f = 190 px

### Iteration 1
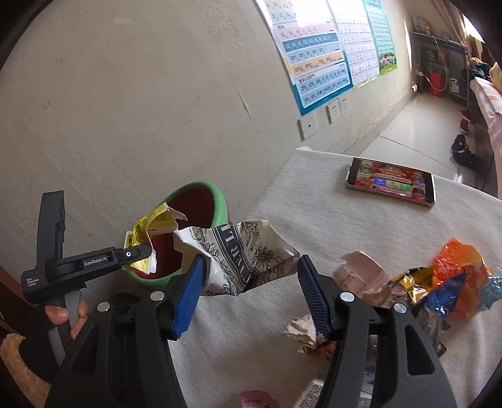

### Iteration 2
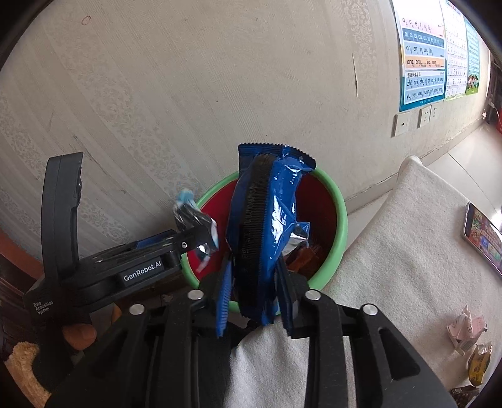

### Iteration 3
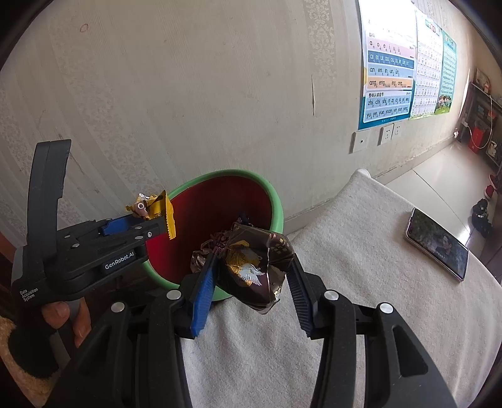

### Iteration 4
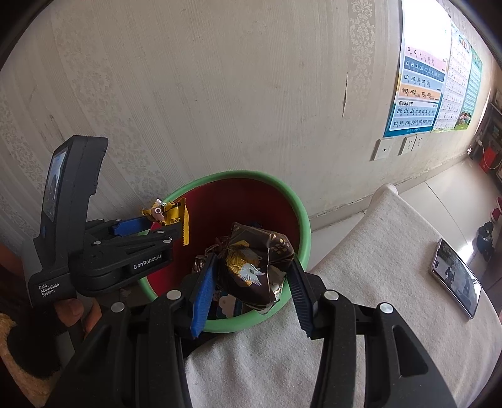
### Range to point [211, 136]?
346 millimeters

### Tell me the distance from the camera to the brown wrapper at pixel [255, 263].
108 millimeters

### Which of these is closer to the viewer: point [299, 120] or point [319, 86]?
point [319, 86]

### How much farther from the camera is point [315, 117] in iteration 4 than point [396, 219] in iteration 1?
156 millimeters

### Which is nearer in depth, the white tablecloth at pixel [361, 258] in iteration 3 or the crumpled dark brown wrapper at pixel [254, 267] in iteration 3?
the crumpled dark brown wrapper

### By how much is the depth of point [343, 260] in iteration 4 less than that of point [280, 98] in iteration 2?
100 millimeters

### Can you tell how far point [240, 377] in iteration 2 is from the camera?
168 millimeters

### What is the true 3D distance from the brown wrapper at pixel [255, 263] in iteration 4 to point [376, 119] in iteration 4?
545 millimeters

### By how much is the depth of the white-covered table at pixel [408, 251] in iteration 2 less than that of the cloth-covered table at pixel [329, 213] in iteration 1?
86 millimeters

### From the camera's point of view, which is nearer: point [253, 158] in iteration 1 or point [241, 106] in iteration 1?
point [241, 106] in iteration 1

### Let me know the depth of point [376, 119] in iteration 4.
411 millimeters

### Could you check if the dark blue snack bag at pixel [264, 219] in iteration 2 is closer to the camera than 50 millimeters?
no

